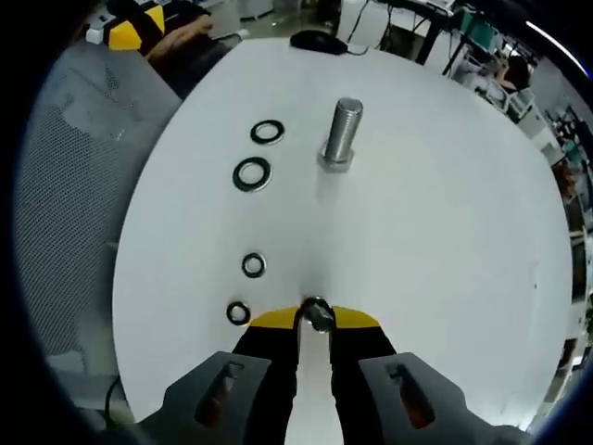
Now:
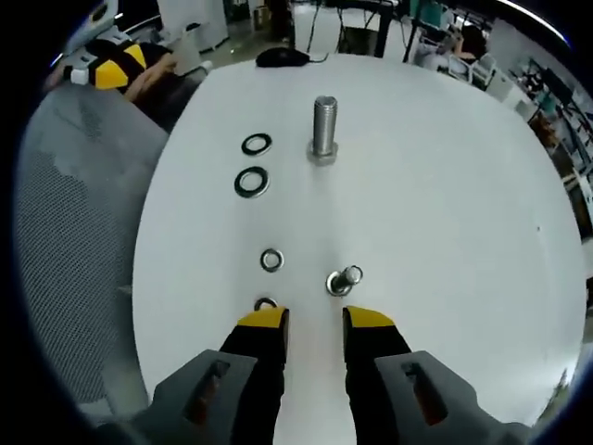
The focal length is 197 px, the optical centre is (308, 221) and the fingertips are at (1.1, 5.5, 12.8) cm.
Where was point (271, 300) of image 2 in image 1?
[244, 305]
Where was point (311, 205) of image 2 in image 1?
[309, 214]
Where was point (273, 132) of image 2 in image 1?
[288, 121]
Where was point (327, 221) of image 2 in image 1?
[322, 234]
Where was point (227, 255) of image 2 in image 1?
[210, 250]
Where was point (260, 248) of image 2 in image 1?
[245, 250]
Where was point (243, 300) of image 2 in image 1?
[216, 303]
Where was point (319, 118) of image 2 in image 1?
[339, 121]
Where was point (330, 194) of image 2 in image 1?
[333, 205]
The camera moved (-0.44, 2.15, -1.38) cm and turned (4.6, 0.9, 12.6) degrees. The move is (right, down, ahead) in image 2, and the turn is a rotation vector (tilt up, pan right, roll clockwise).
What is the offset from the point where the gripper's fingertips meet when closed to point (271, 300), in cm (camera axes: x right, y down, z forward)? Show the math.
Same point in image 1: (244, 305)
Lens distortion: too large to triangulate
Estimated depth ≈ 14.0 cm
Right of the camera ≈ -2.9 cm
Down from the camera ≈ 6.0 cm
Offset = (right, down, depth) − fingertips = (-2.9, 6.0, 14.0) − (1.1, 5.5, 12.8) = (-4.0, 0.5, 1.2) cm
If I closed now, would that point be between the fingertips? maybe
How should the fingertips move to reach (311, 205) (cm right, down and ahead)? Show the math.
Same point in image 1: (309, 214)
Lens distortion: small
Corrected for the turn = (309, 214) rotated by (-4.6, -0.9, -12.6) degrees = (306, 230)
Shift in y = 230 − 205 = 25 px
Pixels from centre = 230 − 221 = 9 px
Depth = (focal length × move down − pixels from centre × move ahead) ÷ shift = (197 × 2.15 − 9 × (-1.38)) ÷ 25 = (423.55 − (-12.42)) ÷ 25 = 435.97 ÷ 25 = 17.4 cm
Right of the camera = (x − centre x) × depth ÷ focal length = (311 − 308) × 17.4 ÷ 197 = 0.3 cm
Down from the camera = (y − centre y) × depth ÷ focal length = (205 − 221) × 17.4 ÷ 197 = -1.4 cm
Offset = (right, down, depth) − fingertips = (0.3, -1.4, 17.4) − (1.1, 5.5, 12.8) = (-0.8, -6.9, 4.6) cm
If I closed now, would that point be between the fingertips? no
